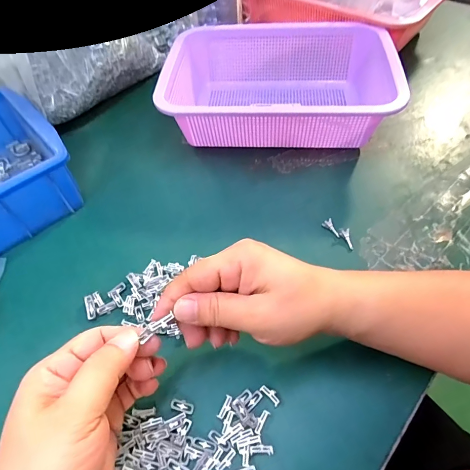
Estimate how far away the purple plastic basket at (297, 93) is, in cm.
42.5
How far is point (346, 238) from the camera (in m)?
0.327
